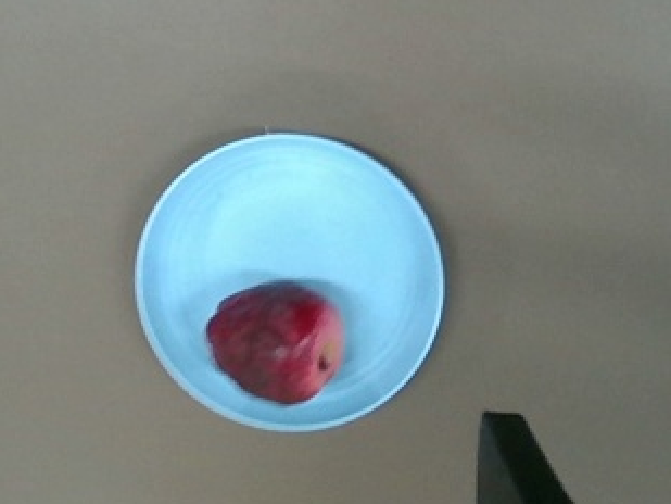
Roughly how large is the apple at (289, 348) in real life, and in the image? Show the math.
Physical size ≈ 7.8 cm
Edges: (235, 295), (325, 384)
Size in pixels = √((325 - 235)² + (384 - 295)²) = 127 px
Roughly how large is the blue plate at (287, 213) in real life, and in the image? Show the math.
Physical size ≈ 20.0 cm
Edges: (135, 282), (444, 282)
Size in pixels = 444 - 135 = 309 px
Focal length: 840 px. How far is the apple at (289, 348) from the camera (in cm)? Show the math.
Distance from the camera = focal length · physical size / size in pixels = 840 · 7.8 / 127 = 51.6 cm
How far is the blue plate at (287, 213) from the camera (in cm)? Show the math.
Distance from the camera = focal length · physical size / size in pixels = 840 · 20.0 / 309 = 54.4 cm
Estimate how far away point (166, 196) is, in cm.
54.4
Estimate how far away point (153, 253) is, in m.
0.552
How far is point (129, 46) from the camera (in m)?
0.551
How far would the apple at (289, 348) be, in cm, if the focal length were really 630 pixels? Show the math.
Distance from the camera = focal length · physical size / size in pixels = 630 · 7.8 / 127 = 38.7 cm
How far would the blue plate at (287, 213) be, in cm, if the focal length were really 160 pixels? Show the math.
Distance from the camera = focal length · physical size / size in pixels = 160 · 20.0 / 309 = 10.4 cm
